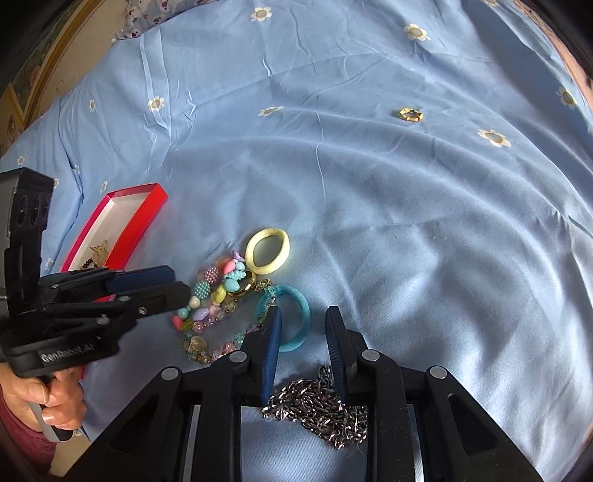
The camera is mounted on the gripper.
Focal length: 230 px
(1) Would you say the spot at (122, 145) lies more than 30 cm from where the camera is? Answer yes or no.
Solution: yes
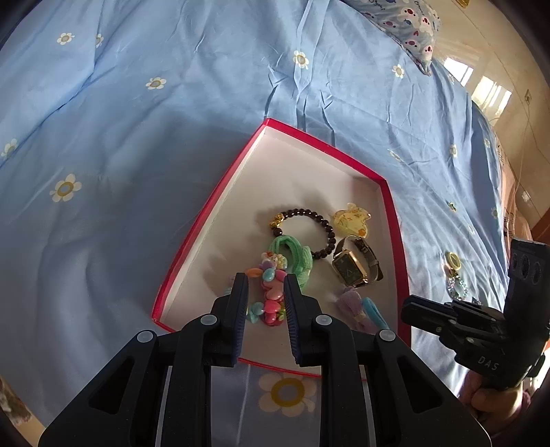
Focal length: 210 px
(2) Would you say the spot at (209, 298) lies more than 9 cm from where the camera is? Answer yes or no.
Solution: yes
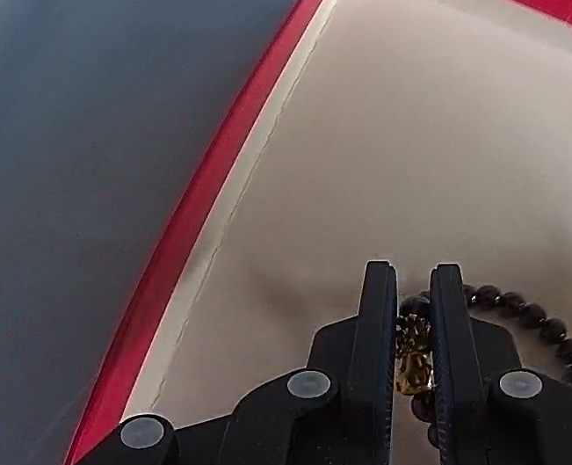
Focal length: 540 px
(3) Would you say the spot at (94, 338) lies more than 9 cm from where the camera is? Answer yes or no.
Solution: yes
